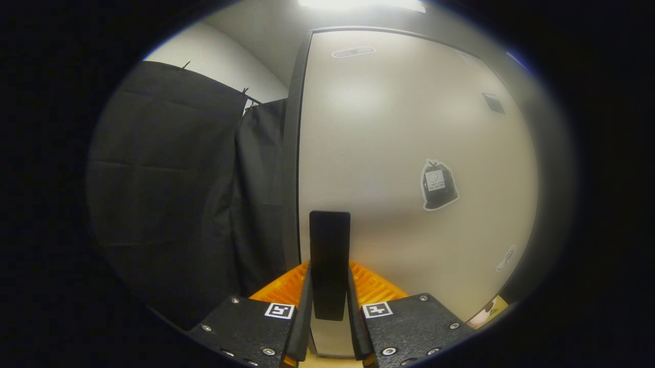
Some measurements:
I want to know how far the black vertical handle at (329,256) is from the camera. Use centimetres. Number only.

11.5

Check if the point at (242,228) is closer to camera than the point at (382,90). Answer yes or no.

no

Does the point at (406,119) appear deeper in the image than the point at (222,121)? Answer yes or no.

no

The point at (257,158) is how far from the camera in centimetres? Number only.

89.7

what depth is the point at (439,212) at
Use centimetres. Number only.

13.4

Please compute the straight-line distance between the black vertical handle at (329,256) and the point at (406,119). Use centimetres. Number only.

16.4

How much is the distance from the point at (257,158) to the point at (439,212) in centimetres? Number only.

95.8

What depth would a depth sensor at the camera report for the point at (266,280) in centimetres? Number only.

73.7

